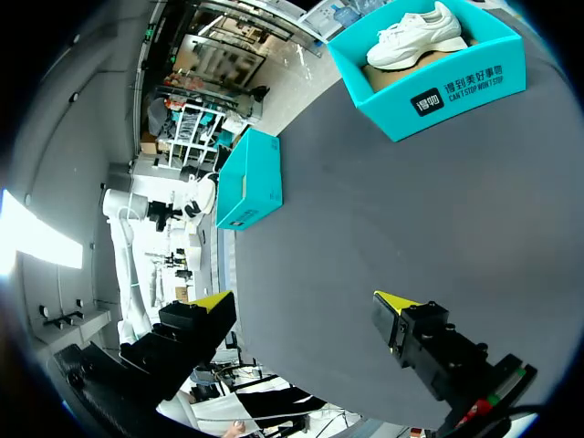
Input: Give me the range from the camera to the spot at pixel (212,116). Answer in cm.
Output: 277.1 cm
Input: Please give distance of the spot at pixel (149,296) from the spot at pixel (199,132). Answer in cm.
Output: 334.1 cm
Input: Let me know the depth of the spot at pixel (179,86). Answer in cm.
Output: 199.1 cm
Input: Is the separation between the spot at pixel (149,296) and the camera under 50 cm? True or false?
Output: false
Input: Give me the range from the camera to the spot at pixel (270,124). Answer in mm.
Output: 2593 mm
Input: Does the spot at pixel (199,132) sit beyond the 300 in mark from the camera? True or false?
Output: false
